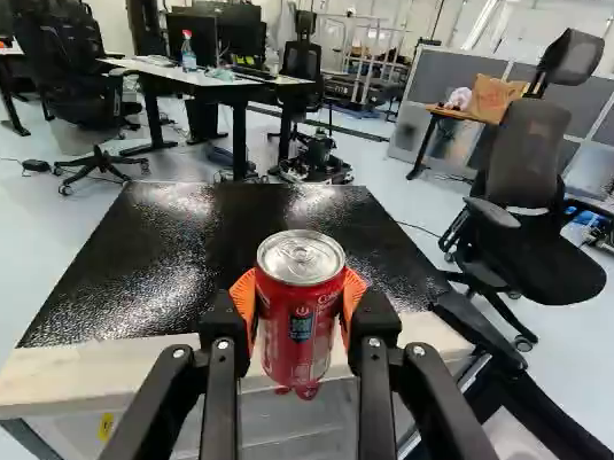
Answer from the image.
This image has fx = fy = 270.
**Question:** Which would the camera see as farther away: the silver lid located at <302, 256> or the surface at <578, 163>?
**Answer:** That's the surface at <578, 163>.

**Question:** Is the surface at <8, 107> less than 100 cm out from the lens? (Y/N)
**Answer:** N

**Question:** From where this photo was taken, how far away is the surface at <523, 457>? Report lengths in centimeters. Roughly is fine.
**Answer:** The camera is 25 cm from the surface at <523, 457>.

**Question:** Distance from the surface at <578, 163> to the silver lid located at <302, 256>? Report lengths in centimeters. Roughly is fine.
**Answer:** Roughly 364 cm in a straight line.

